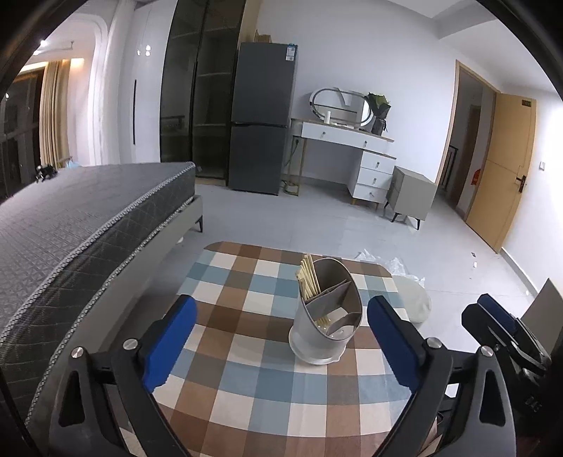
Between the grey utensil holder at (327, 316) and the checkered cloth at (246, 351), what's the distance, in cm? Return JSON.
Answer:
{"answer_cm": 16.4}
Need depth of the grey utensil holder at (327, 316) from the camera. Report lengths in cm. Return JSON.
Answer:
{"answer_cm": 36.6}
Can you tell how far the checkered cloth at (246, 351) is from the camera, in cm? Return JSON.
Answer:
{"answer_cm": 36.5}
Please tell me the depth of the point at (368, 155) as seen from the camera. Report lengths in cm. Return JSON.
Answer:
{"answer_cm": 172.3}
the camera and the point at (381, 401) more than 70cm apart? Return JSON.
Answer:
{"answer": false}
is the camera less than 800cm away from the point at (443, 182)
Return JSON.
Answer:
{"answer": true}
